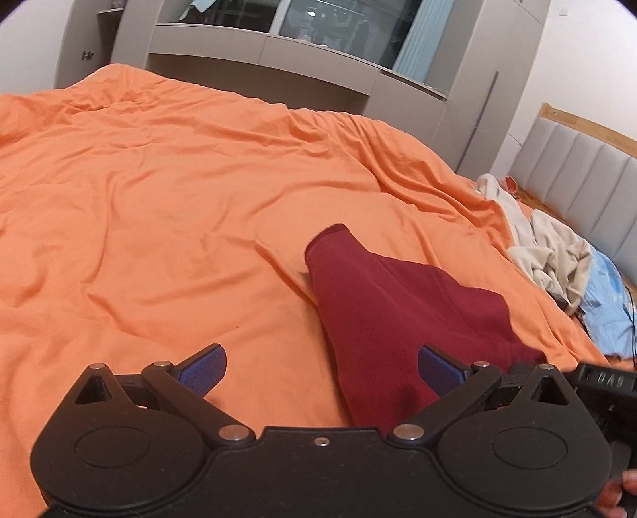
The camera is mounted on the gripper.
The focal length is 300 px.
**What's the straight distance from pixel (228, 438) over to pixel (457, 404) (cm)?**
6.0 centimeters

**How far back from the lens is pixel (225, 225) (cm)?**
39.8 centimeters

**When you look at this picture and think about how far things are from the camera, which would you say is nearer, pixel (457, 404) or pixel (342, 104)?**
Pixel (457, 404)

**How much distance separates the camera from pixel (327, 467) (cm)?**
5.0 centimeters

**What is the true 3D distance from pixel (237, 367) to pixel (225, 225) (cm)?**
23.9 centimeters

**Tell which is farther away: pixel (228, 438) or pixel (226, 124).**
Pixel (226, 124)

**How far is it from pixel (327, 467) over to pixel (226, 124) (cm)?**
91.1 centimeters

